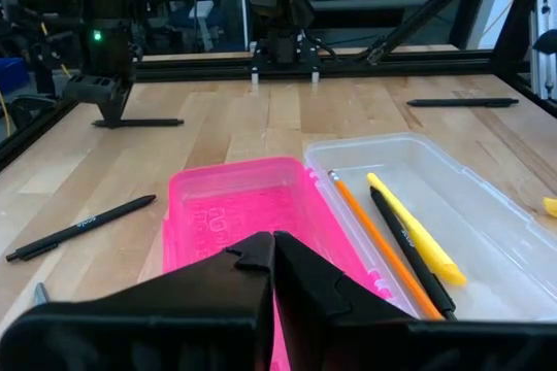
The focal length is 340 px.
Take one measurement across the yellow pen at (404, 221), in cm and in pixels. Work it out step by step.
Real size ≈ 12.5 cm
Opposite edges: (367, 178), (459, 285)
Apparent size = sqrt((459 - 367)^2 + (285 - 178)^2) = 141 px
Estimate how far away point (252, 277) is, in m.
0.062
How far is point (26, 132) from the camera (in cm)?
48.5
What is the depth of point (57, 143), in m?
0.473
